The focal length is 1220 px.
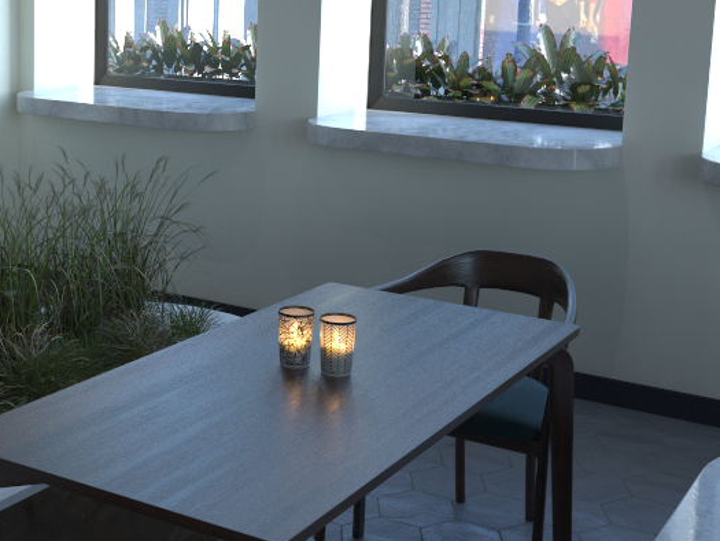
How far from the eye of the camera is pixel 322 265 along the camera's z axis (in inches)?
210

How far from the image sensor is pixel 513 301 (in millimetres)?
4950

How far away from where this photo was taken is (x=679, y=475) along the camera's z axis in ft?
13.7

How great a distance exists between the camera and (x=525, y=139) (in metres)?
4.70

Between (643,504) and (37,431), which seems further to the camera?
(643,504)

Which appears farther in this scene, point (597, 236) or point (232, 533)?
point (597, 236)

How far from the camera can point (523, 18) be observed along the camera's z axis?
17.1 ft

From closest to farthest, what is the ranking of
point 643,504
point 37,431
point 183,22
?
point 37,431
point 643,504
point 183,22

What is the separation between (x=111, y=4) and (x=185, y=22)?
48 centimetres

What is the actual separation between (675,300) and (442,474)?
1.21 metres

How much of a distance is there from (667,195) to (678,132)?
0.24 m

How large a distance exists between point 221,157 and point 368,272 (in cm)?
87

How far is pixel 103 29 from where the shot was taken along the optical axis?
20.4 feet

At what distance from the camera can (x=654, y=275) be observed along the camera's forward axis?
15.3ft

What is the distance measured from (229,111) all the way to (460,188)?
1072mm

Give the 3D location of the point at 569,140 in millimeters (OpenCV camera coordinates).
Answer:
(797, -498, 4712)

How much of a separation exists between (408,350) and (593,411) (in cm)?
215

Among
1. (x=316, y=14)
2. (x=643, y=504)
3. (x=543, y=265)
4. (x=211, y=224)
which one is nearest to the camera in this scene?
(x=543, y=265)

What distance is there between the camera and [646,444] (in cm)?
445

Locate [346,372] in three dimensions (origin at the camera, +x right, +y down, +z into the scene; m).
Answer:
(-0.03, 0.21, 2.57)

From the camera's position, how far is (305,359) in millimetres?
2606

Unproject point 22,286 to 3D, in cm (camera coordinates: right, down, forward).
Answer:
(-94, 5, 335)

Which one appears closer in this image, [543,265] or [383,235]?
[543,265]
